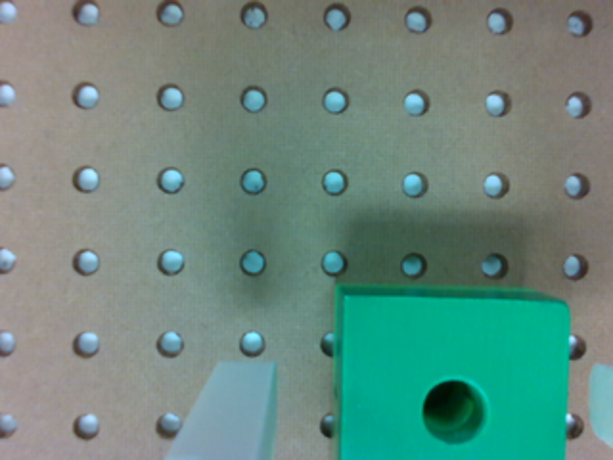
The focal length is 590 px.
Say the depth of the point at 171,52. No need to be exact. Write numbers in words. one hundred eighty millimetres
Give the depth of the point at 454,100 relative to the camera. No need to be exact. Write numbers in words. one hundred eighty-three millimetres
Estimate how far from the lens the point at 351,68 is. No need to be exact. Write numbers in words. one hundred eighty-one millimetres
